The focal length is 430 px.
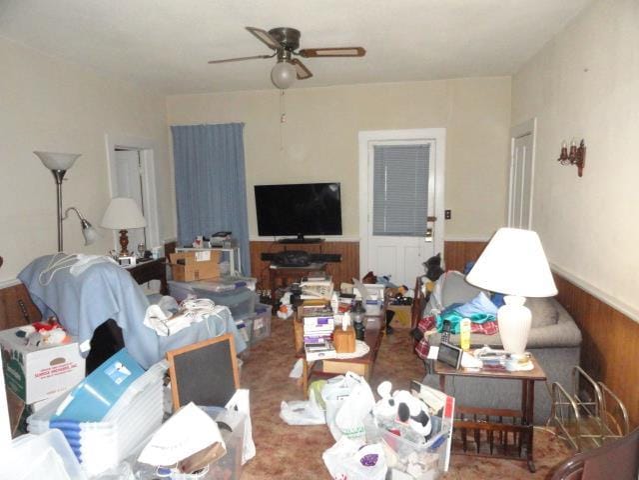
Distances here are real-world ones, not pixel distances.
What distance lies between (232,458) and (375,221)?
3.57 meters

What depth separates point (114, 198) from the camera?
415cm

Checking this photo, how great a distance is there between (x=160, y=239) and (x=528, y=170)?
161 inches

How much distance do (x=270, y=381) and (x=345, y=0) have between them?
2.68 metres

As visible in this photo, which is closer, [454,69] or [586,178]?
[586,178]

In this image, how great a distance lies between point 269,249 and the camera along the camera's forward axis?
5430mm

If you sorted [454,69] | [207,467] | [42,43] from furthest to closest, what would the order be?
[454,69] > [42,43] > [207,467]

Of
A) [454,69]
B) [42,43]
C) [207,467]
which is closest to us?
[207,467]

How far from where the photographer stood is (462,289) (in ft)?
11.4

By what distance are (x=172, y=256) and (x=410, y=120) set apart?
9.95 feet

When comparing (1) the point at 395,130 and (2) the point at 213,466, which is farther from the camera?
(1) the point at 395,130

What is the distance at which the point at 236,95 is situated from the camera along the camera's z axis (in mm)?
5285

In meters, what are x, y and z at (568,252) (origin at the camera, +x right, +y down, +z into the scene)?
(1.77, 0.09, 3.09)

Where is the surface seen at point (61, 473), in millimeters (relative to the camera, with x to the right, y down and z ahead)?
(-962, 869, 1618)

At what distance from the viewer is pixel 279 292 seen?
5137 mm

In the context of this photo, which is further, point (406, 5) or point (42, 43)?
point (42, 43)

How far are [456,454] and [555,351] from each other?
0.84 meters

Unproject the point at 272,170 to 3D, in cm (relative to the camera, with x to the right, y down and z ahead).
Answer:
(-59, -86, 536)

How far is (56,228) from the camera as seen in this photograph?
3.68 meters

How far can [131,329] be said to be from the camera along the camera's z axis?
258cm

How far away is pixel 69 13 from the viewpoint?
9.27ft

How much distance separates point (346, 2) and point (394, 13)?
15.2 inches

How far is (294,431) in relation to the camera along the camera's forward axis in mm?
2639
